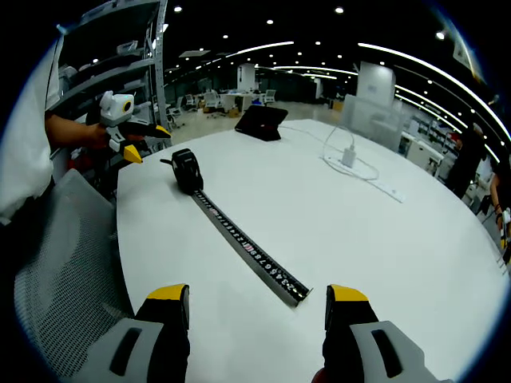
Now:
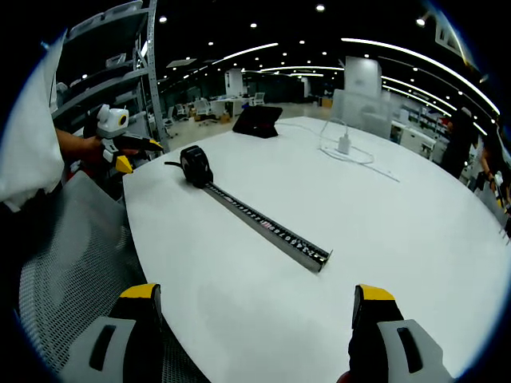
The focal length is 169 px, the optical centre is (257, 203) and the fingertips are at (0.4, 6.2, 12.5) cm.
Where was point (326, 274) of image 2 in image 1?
[303, 311]
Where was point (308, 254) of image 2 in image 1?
[287, 288]
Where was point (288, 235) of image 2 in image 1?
[269, 263]
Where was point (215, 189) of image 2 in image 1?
[203, 198]
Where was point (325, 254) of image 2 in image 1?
[305, 290]
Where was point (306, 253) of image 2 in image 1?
[285, 286]
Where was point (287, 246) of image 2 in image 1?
[266, 275]
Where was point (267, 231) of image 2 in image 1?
[247, 255]
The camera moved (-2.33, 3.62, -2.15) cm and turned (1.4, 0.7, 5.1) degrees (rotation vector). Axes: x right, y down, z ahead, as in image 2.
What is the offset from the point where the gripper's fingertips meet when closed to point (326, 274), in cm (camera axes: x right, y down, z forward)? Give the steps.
In image 1: (303, 311)
Lens distortion: too large to triangulate
Estimated depth ≈ 18.8 cm
Right of the camera ≈ 8.7 cm
Down from the camera ≈ 9.1 cm
Offset = (right, down, depth) - fingertips = (8.7, 9.1, 18.8) - (0.4, 6.2, 12.5) = (8.3, 2.9, 6.3) cm
Between the fingers? no
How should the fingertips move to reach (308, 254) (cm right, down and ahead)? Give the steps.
In image 1: (287, 288)
Lens distortion: too large to triangulate
Estimated depth ≈ 20.1 cm
Right of the camera ≈ 6.5 cm
Down from the camera ≈ 6.6 cm
Offset = (right, down, depth) - fingertips = (6.5, 6.6, 20.1) - (0.4, 6.2, 12.5) = (6.1, 0.4, 7.6) cm
Between the fingers? no
